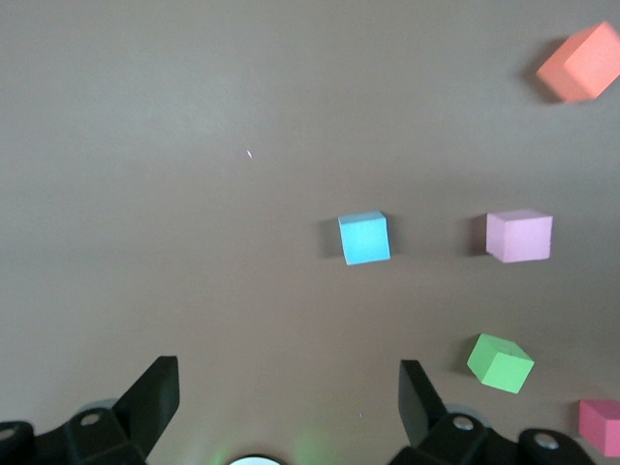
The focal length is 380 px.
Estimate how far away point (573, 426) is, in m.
0.652
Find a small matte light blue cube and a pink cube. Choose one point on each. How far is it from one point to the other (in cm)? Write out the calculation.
Small matte light blue cube: pixel (362, 230), depth ≈ 51.2 cm
Pink cube: pixel (519, 232), depth ≈ 50.5 cm
Offset across the image ≈ 21.2 cm
Depth offset = 51.2 − 50.5 = 0.7 cm
Straight-line distance = √(offset across the image² + depth offset²) = √(21.2² + 0.7²) = 21.2 cm
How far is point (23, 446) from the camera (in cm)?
9.5
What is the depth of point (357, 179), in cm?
55.7
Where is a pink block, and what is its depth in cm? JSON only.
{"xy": [599, 416], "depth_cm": 59.9}
